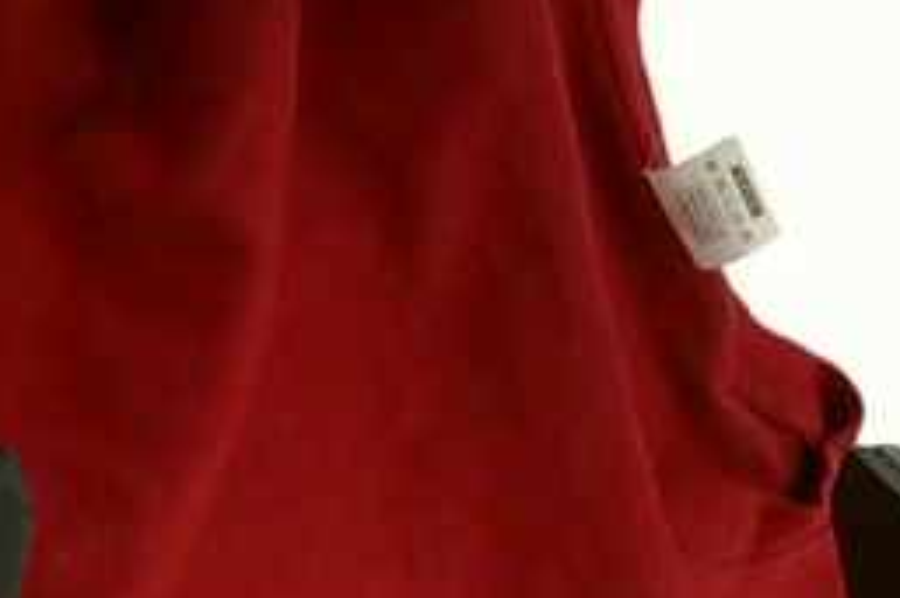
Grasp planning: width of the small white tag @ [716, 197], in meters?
0.020
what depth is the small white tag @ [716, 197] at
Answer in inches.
11.5
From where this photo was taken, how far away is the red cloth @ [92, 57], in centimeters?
19.2
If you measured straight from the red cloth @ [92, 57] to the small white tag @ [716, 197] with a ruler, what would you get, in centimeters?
14.6
